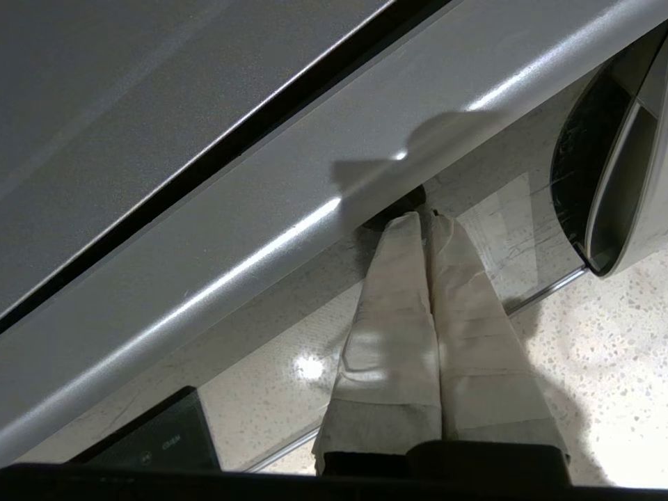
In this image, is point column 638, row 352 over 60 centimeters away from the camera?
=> nope
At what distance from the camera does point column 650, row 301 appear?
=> About 29.7 centimeters from the camera.
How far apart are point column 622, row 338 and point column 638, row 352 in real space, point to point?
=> My estimate is 1.3 centimeters.
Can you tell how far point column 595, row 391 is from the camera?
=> Its depth is about 29.5 centimeters.
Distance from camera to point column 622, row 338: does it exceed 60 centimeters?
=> nope
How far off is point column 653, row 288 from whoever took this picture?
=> Depth: 29.9 centimeters.
